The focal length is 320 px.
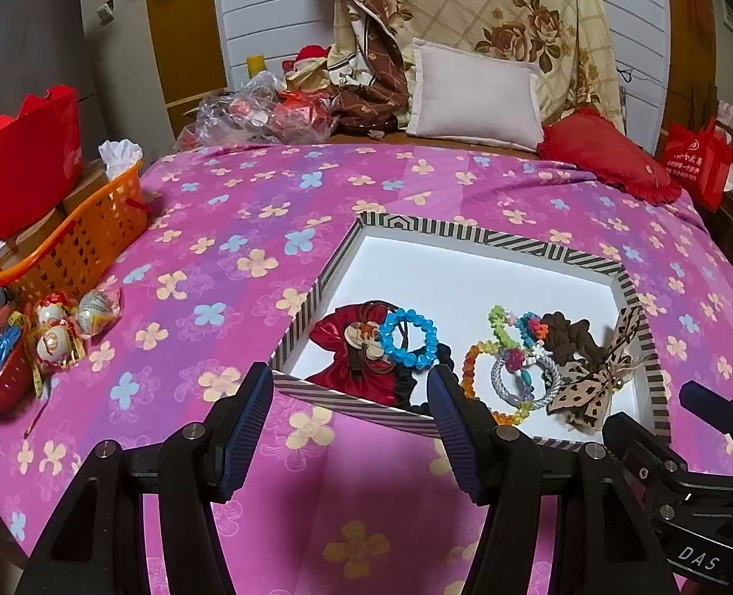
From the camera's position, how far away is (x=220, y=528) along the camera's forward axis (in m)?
0.161

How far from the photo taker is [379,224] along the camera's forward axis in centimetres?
37.1

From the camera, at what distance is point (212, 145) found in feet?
2.298

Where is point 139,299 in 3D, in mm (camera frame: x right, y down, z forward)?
(-279, 2, 321)

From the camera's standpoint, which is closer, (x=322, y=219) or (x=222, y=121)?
(x=322, y=219)

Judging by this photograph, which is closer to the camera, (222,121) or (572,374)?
(572,374)

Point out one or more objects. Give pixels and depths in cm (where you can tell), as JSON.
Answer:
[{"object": "red cushion", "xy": [606, 155], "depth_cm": 56.7}, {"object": "silver ring band", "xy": [523, 380]}, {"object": "red velvet bow", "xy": [347, 364], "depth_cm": 24.1}, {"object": "red box", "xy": [29, 158]}, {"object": "brown scrunchie", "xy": [572, 342], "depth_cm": 24.1}, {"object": "leopard bow", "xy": [591, 385], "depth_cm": 20.4}]

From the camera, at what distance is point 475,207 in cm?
44.0

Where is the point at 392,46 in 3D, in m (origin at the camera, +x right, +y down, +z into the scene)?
(0.089, -0.738, 0.726)

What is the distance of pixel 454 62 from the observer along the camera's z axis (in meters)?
0.760

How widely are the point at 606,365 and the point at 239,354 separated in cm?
33.0

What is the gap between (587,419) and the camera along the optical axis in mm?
187

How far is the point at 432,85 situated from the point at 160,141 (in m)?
1.210

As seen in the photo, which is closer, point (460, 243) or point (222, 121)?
point (460, 243)

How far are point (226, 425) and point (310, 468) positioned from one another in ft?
0.489

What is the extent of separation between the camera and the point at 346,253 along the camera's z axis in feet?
1.097

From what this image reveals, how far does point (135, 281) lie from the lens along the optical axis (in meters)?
0.346

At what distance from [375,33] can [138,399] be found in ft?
3.318
